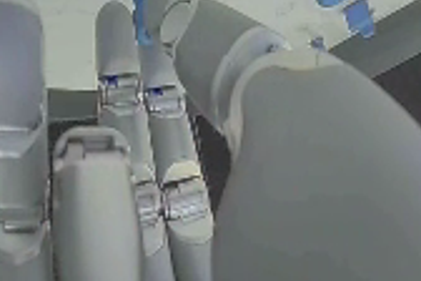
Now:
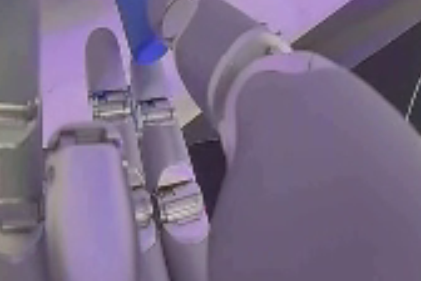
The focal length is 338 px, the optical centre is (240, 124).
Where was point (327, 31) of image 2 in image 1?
[414, 12]
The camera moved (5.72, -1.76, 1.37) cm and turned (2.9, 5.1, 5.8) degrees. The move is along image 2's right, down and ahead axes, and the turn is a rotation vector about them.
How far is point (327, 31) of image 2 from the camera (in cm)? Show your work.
In image 1: (414, 12)
Lens distortion: too large to triangulate
Depth by eye ≈ 40.4 cm
